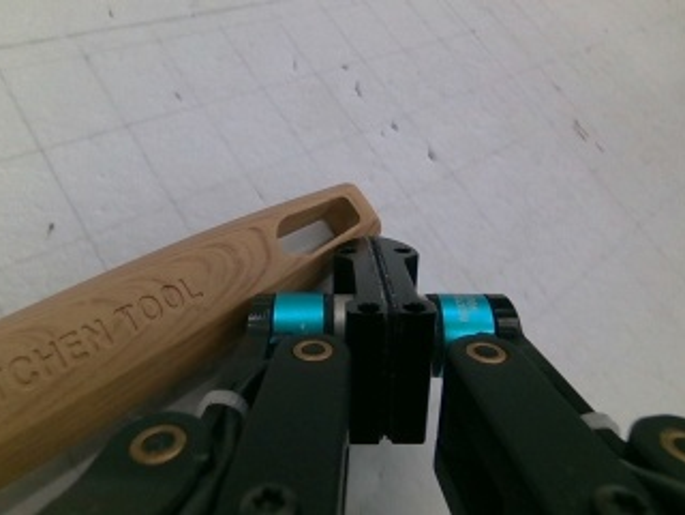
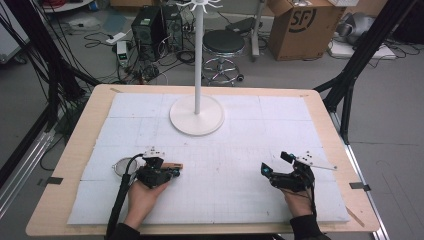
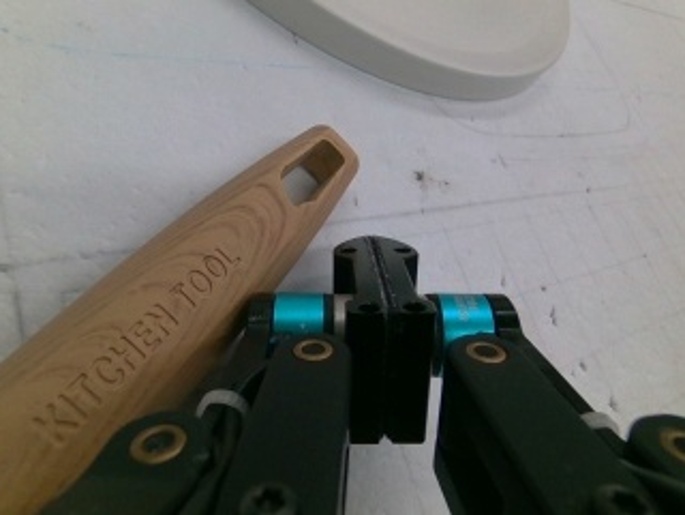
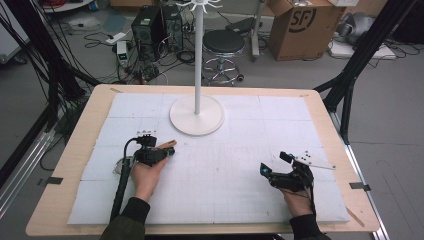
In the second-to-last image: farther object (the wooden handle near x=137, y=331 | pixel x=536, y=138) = Pixel x=536, y=138
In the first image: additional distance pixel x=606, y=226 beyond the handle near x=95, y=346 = 9.8 cm
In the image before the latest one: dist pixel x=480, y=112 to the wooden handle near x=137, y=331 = 14.8 cm
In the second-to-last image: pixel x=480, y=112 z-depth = 17.2 cm
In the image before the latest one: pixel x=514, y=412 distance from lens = 5.6 cm
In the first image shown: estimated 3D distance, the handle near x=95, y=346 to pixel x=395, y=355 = 4.4 cm
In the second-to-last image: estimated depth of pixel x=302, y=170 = 11.6 cm
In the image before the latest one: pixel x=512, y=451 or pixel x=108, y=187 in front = Pixel x=512, y=451
